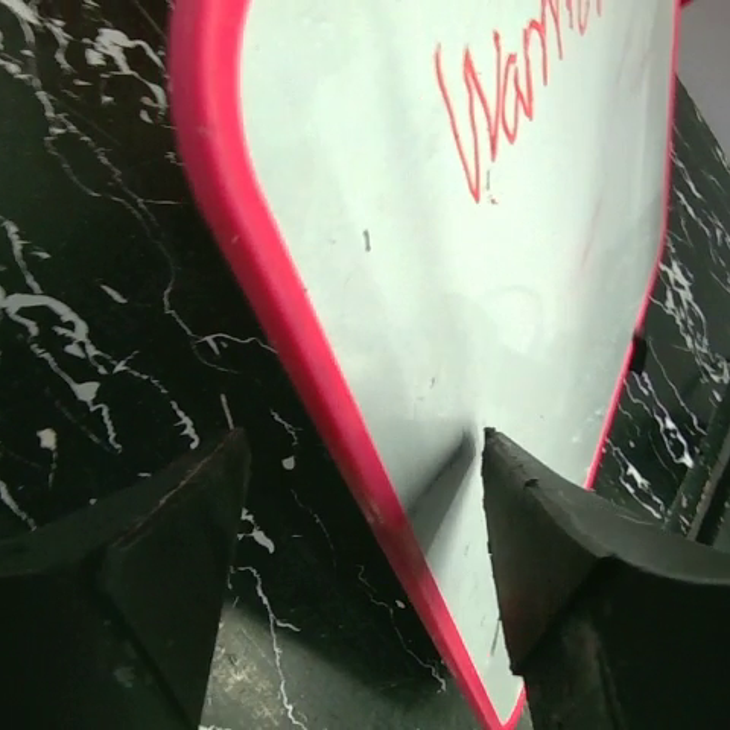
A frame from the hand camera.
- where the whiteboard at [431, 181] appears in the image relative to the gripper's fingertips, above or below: Above.
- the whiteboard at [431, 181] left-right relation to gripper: Right.
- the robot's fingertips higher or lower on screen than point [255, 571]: Higher.
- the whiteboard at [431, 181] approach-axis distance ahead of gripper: 1.8 centimeters.
